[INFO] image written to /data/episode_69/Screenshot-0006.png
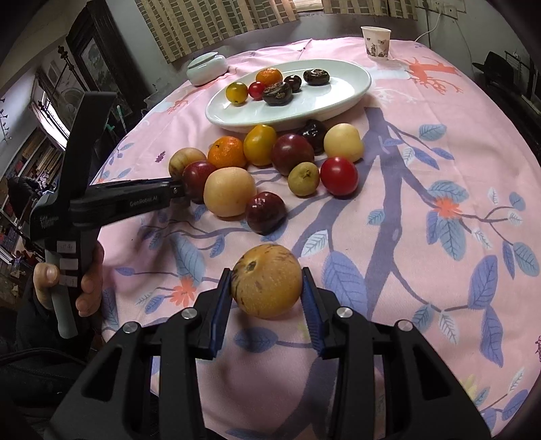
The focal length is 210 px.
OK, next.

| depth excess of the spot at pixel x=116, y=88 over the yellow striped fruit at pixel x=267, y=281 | 977 millimetres |
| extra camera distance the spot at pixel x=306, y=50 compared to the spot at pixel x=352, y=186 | 295 millimetres |
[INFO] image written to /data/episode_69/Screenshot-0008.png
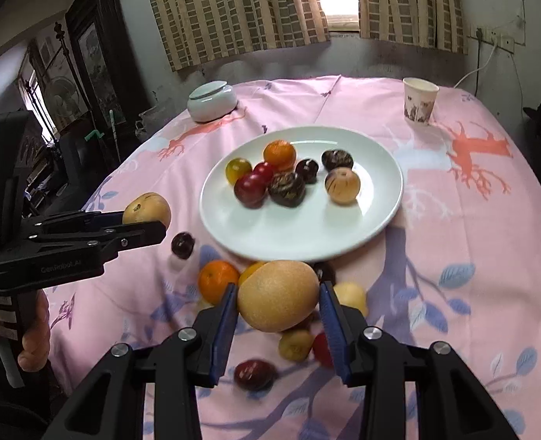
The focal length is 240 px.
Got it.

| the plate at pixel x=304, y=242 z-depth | 250 millimetres |
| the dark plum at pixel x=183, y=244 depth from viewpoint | 275 millimetres |
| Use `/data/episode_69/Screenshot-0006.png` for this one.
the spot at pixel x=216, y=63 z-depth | 489 millimetres |
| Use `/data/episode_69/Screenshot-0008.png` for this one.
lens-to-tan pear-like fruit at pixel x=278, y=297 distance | 101 millimetres |
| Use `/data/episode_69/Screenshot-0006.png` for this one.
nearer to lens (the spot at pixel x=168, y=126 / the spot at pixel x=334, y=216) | The spot at pixel x=334, y=216 |
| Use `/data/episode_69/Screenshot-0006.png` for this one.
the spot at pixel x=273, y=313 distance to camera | 99 millimetres |
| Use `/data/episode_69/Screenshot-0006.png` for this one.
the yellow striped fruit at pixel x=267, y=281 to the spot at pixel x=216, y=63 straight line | 664 millimetres |
